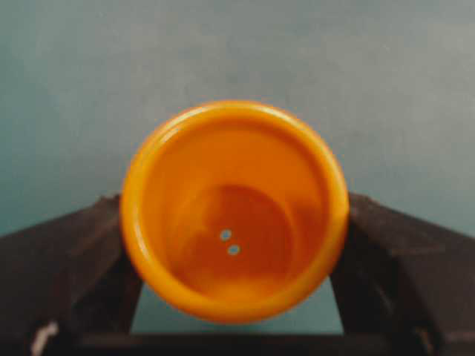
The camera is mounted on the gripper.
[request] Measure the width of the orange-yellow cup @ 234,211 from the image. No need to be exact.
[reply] 54 millimeters.
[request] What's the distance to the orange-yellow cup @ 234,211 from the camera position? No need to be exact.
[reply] 156 millimeters.
